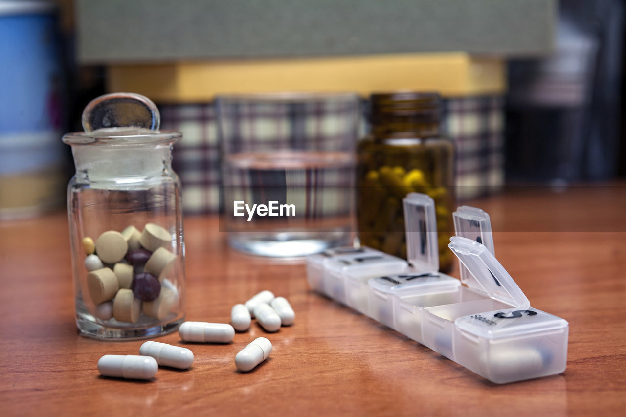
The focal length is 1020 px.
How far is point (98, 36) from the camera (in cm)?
61.0
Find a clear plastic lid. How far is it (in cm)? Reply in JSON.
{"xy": [509, 322], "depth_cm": 35.0}
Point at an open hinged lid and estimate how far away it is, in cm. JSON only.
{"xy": [487, 272], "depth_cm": 38.0}
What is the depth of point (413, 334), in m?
0.390
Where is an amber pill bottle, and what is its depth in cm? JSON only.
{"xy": [404, 170], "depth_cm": 48.0}
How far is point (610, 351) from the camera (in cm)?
37.8
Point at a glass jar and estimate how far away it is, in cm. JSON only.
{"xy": [125, 221], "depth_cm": 40.4}
